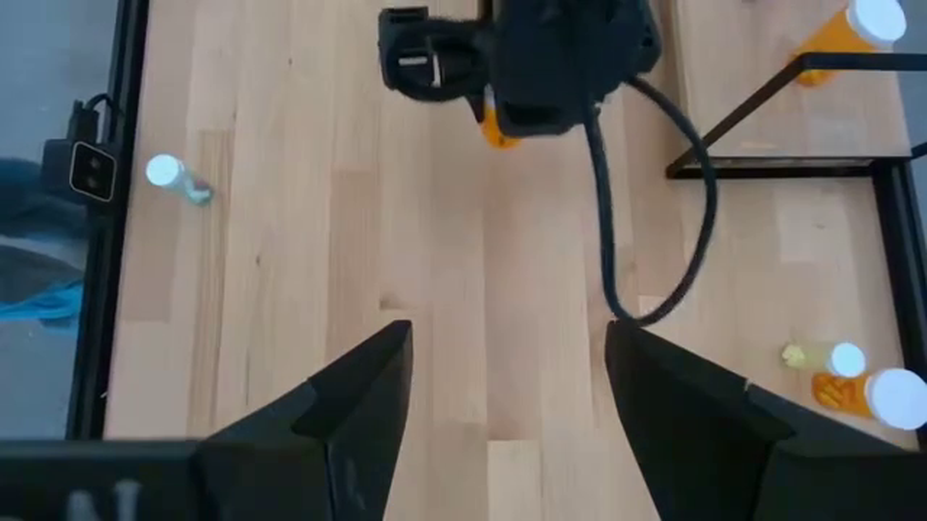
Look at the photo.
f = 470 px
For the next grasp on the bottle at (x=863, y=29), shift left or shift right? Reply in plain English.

Horizontally, the bottle at (x=863, y=29) is offset from the gripper to the right.

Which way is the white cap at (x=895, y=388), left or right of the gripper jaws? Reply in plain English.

Horizontally, the white cap at (x=895, y=388) is offset from the gripper to the right.

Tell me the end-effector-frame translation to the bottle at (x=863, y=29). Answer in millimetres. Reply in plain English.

The hand-frame displacement from the fingertips to the bottle at (x=863, y=29) is 293 mm to the right, 94 mm up and 294 mm forward.

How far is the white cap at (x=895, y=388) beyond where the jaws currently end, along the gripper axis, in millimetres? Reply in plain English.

To be level with the white cap at (x=895, y=388), the gripper must still advance 201 mm.

